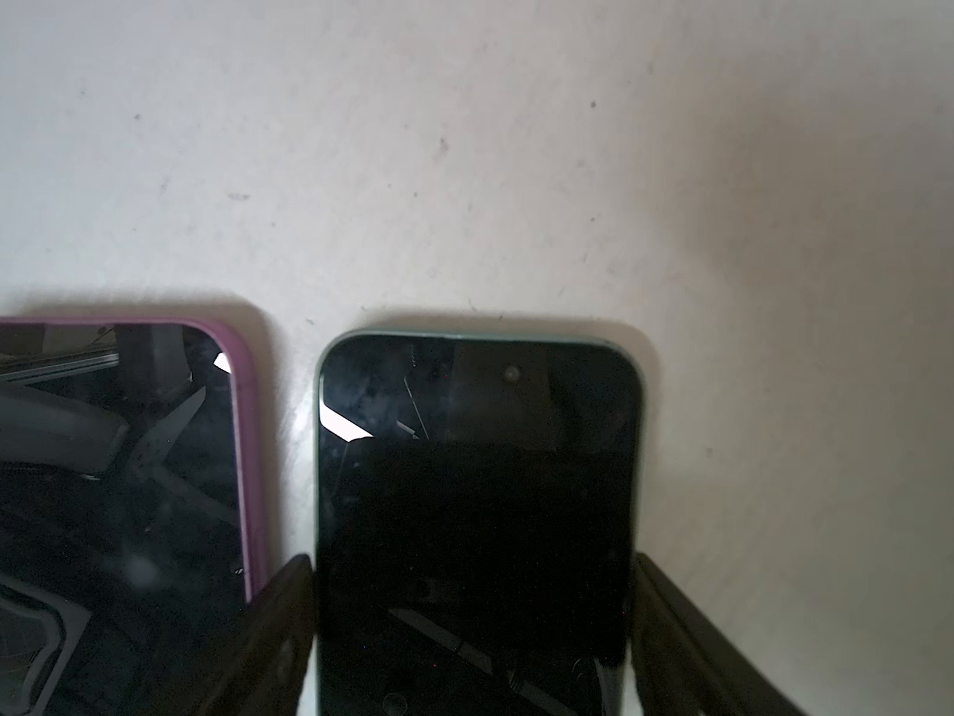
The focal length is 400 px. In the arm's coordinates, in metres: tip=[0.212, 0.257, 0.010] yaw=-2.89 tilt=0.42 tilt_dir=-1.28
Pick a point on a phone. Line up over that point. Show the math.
Phone: at (477, 436)
Spot straight below the gripper: (466, 580)
Error right in the picture ≈ 0.002 m
Error up in the picture ≈ 0.033 m
Picture right, in the arm's axes = (cos(yaw), sin(yaw)) = (cos(-2.89), sin(-2.89)) = (-0.969, -0.249)
Picture up, in the arm's axes = (-sin(yaw), cos(yaw)) = (0.249, -0.969)
Move = error right * picture right + error up * picture up = 0.002 * (-0.969, -0.249) + 0.033 * (0.249, -0.969) = (0.006, -0.032) m
Goal = tip + move = (0.212, 0.257) + (0.006, -0.032) = (0.218, 0.225) m
Length of the move = sqrt(0.006^2 + (-0.032)^2) = 0.033 m
Lined up before moving (within 0.02 m)? 0.033 >= 0.02, so no
